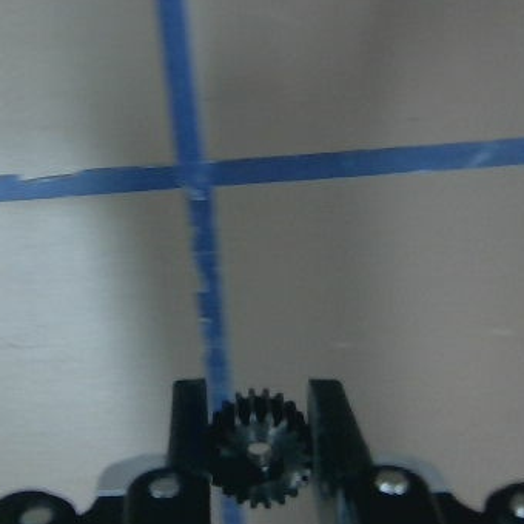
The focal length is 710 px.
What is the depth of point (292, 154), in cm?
25.8
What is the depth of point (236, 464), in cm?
14.6
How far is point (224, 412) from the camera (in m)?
0.150
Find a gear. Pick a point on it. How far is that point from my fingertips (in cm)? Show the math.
Where the fingertips would meet: at (256, 424), depth ≈ 16.0 cm
Gear: at (261, 435), depth ≈ 14.6 cm
Ahead = object depth - fingertip depth = 14.6 - 16.0 = -1.4 cm
Right of the fingertips ≈ 0.0 cm
Down from the fingertips ≈ -0.3 cm
Distance = √(ahead² + right² + down²) = √((-1.4)² + 0.0² + (-0.3)²) = 1.4 cm
